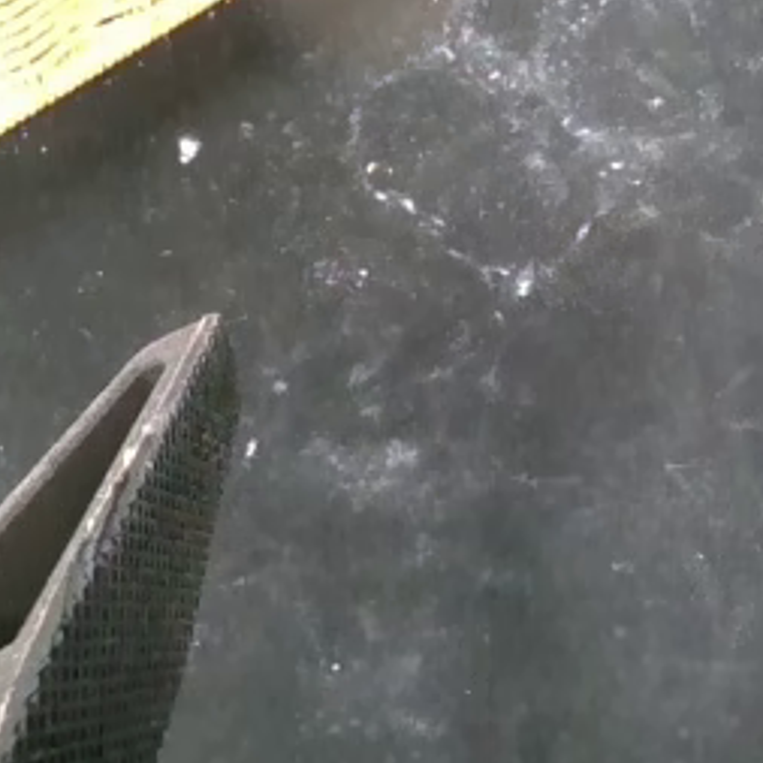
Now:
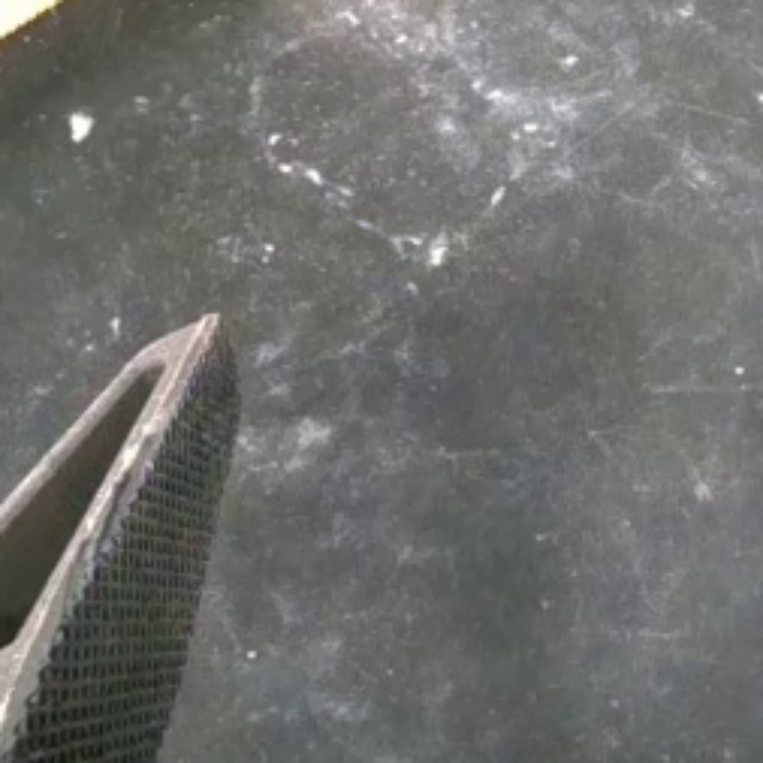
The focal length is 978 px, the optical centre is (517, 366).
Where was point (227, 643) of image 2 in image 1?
[313, 656]
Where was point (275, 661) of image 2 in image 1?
[357, 676]
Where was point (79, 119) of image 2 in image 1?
[188, 142]
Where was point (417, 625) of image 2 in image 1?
[495, 647]
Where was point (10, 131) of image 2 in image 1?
[122, 151]
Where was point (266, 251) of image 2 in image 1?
[360, 276]
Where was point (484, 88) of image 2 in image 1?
[572, 126]
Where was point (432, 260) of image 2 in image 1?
[519, 291]
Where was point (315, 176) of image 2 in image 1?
[409, 205]
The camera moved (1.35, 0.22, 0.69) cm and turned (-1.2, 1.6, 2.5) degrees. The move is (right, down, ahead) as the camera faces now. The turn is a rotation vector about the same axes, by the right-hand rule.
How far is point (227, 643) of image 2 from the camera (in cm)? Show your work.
In image 1: (313, 656)
Lens distortion: small
Corrected for the turn = (313, 656) rotated by (1.2, -1.6, -2.5) degrees = (298, 645)
Shift in x = 298 − 227 = 71 px
Pixels from centre = 298 − 517 = -219 px
Depth = (focal length × move right − pixels from centre × move ahead) / shift = (978 × 1.35 − (-219) × 0.69) / 71 = (1320.3 − (-151.11)) / 71 = 1471.41 / 71 = 20.7 cm
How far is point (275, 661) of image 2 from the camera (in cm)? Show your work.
In image 1: (357, 676)
Lens distortion: small
Corrected for the turn = (357, 676) rotated by (1.2, -1.6, -2.5) degrees = (343, 662)
Shift in x = 343 − 275 = 68 px
Pixels from centre = 343 − 517 = -174 px
Depth = (focal length × move right − pixels from centre × move ahead) / shift = (978 × 1.35 − (-174) × 0.69) / 68 = (1320.3 − (-120.06)) / 68 = 1440.36 / 68 = 21.2 cm
